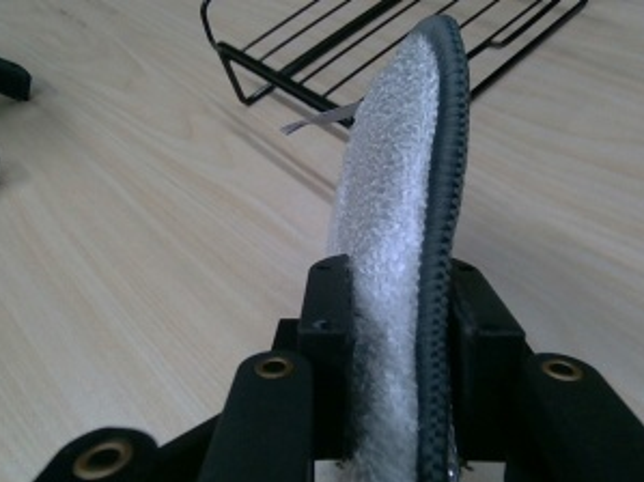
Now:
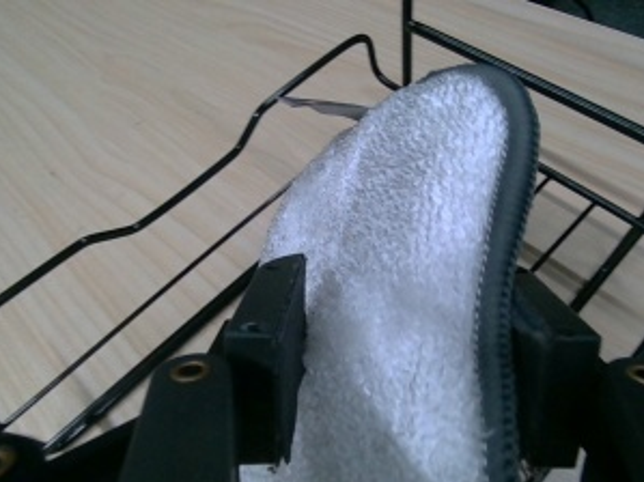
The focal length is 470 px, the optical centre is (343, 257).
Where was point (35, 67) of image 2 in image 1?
out of view
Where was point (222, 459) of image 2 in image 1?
on the gripper
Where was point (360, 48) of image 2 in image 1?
out of view
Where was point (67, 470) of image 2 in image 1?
on the gripper
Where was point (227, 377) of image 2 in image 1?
on the gripper
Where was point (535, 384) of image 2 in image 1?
on the gripper
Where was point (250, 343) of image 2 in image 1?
on the gripper
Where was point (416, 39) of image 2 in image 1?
out of view
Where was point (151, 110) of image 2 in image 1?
out of view
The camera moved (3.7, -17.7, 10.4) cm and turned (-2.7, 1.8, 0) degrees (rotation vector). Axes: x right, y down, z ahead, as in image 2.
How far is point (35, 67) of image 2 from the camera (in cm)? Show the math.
In image 1: out of view, so can't triangulate
Depth ≈ 29.8 cm
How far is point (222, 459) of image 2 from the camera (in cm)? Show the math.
In image 1: it moves with the camera, so can't triangulate
Depth ≈ 5.2 cm
